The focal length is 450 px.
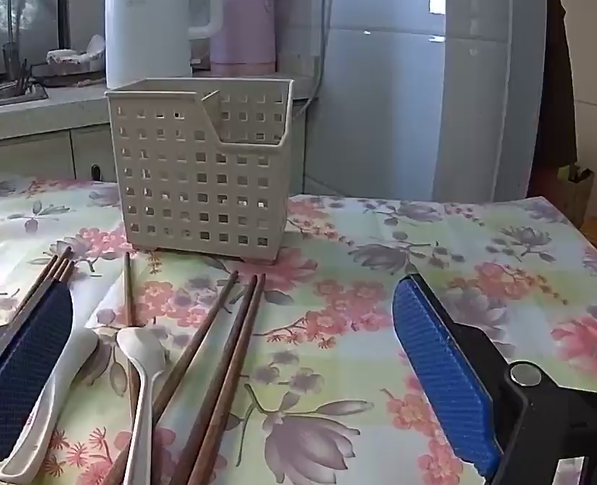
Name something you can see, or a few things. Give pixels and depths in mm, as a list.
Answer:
- basket (206, 173): 352 mm
- flowery tablecloth (377, 325): 321 mm

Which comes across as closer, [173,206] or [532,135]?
[173,206]

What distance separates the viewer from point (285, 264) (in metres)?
0.394

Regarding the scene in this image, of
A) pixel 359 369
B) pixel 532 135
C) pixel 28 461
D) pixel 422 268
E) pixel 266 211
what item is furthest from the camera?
pixel 532 135

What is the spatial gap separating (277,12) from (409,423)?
834mm

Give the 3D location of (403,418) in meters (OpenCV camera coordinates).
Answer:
(0.063, 0.104, 0.244)

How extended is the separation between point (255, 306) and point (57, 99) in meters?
0.494

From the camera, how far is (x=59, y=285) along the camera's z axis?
0.103 metres

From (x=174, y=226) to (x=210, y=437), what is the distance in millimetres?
209

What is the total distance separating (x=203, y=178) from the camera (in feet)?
1.172

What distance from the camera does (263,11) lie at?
2.529 feet

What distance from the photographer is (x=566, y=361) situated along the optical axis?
276mm

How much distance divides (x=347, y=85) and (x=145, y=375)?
645mm

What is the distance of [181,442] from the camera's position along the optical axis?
0.724ft

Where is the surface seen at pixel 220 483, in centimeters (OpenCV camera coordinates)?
(-3.4, 12.3, 20.0)

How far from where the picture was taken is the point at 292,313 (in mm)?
332

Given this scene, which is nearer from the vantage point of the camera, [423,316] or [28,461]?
[423,316]

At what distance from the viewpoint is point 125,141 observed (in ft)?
1.133
